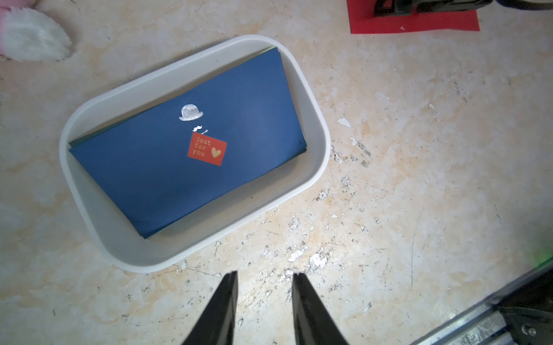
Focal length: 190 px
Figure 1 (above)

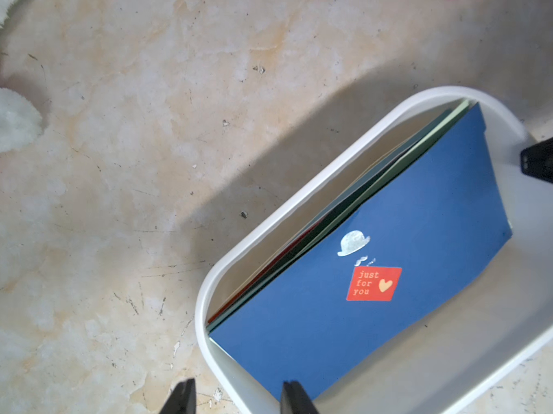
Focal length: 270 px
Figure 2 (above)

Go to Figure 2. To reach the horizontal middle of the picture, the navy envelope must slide left.
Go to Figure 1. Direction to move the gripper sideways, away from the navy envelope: right.
